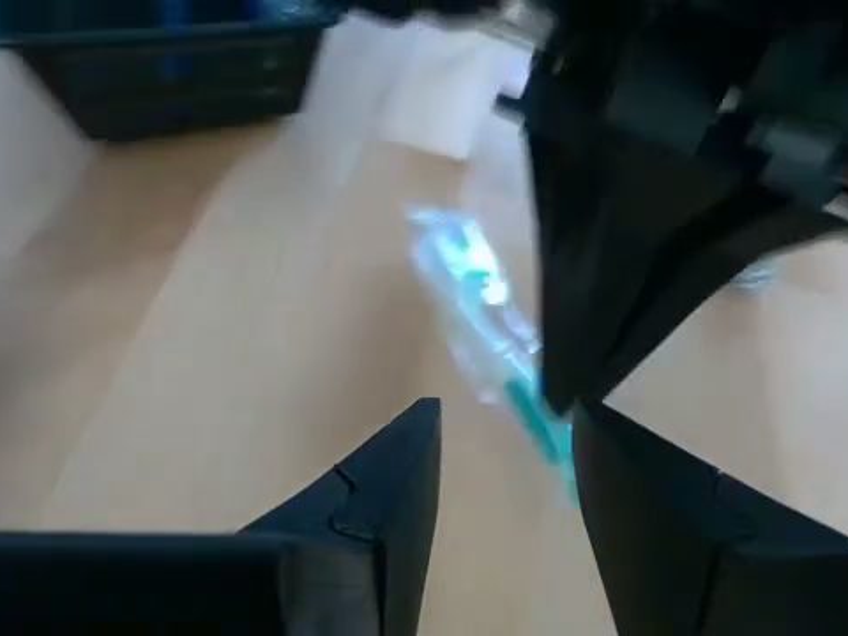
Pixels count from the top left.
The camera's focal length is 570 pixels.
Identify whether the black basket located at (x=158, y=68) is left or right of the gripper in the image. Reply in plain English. To line up with the black basket located at (x=158, y=68), the gripper must shift left.
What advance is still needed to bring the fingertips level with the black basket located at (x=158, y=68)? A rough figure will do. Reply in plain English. Only counting the approach direction, the black basket located at (x=158, y=68) is forward of the fingertip plane by 12 cm.
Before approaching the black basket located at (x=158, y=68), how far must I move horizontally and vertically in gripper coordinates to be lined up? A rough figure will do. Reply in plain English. Aligning the claw with the black basket located at (x=158, y=68) in the gripper's own frame takes 11 cm left and 7 cm up.
